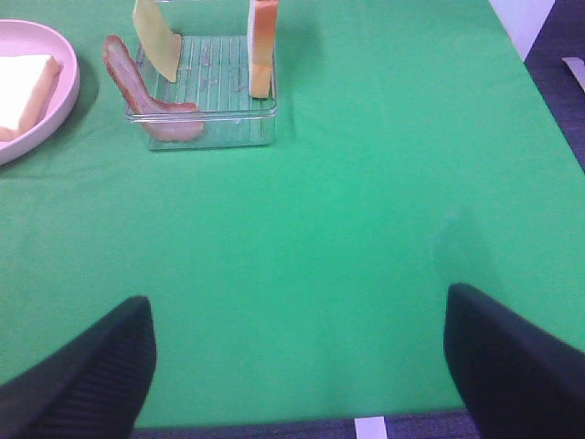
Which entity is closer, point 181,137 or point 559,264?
point 559,264

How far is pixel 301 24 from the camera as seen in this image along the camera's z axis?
0.549 meters

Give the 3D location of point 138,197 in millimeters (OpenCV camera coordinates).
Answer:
(-137, -5, 407)

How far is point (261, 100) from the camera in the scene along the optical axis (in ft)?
1.550

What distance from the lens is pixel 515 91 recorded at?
1.588ft

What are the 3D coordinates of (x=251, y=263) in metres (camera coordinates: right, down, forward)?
(-0.033, 0.050, 0.370)

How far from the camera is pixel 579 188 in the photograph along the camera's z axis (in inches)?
16.25

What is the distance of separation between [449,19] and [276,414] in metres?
0.480

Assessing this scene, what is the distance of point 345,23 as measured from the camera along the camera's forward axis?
550 mm

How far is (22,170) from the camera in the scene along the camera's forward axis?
0.422 m

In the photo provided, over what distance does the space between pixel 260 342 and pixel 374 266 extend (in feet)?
0.357

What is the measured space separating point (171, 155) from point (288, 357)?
218mm

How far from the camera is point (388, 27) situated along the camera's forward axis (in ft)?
1.790

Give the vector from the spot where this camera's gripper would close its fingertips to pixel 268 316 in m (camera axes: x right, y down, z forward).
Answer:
(-0.018, 0.055, 0.225)

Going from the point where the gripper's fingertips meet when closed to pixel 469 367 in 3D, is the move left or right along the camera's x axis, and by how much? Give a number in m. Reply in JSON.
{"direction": "right", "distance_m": 0.041}

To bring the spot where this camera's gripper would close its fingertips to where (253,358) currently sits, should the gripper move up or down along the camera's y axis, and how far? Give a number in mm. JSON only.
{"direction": "down", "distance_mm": 80}

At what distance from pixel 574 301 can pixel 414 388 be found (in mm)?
146

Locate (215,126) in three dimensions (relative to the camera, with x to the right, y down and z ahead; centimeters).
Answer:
(-7.2, -7.0, 42.4)

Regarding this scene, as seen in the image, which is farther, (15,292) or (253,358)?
(15,292)

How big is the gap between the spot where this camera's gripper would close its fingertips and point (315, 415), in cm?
21.7

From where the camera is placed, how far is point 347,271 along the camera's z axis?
36.7 centimetres

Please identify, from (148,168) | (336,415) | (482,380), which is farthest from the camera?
(148,168)

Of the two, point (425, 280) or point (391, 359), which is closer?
point (391, 359)

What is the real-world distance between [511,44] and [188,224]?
41.6 cm

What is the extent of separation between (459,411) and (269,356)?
133mm

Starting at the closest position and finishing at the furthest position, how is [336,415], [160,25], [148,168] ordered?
1. [336,415]
2. [148,168]
3. [160,25]

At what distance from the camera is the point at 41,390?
7.6cm
